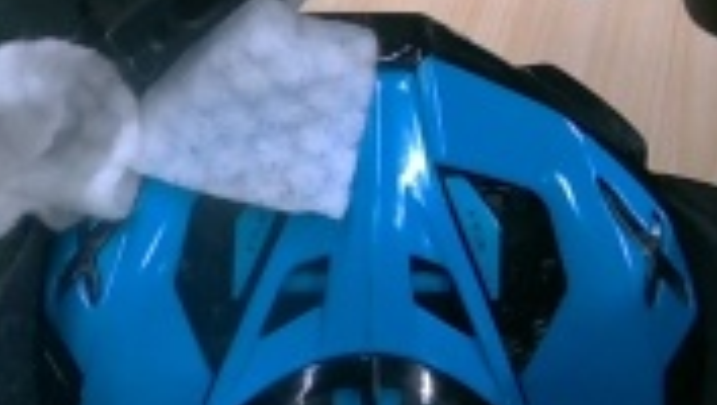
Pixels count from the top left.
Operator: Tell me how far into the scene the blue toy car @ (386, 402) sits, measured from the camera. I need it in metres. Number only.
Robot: 0.076
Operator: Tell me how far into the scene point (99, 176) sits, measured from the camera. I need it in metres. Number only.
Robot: 0.086
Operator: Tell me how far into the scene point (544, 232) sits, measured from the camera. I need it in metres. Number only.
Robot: 0.081
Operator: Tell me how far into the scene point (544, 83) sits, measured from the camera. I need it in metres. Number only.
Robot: 0.086
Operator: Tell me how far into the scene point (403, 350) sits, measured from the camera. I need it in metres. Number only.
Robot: 0.076
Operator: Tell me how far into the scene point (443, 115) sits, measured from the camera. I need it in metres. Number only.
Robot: 0.080
